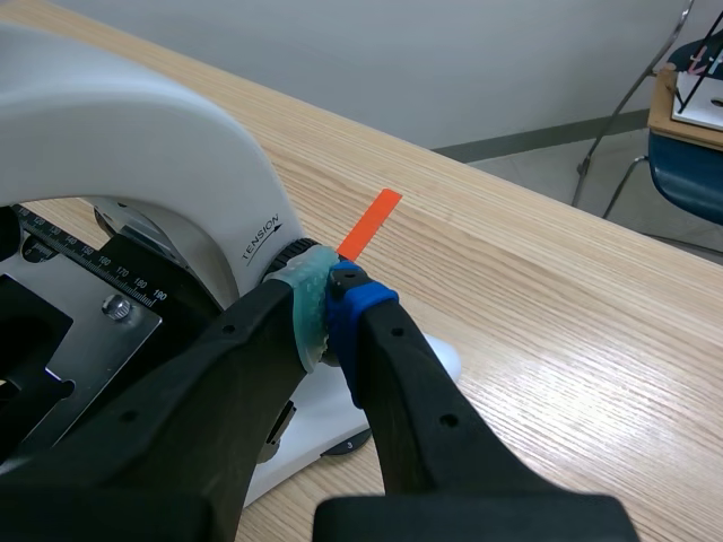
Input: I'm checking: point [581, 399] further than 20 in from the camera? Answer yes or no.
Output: no
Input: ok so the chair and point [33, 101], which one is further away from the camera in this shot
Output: the chair
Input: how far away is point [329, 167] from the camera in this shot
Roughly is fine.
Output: Looks like 17 in.
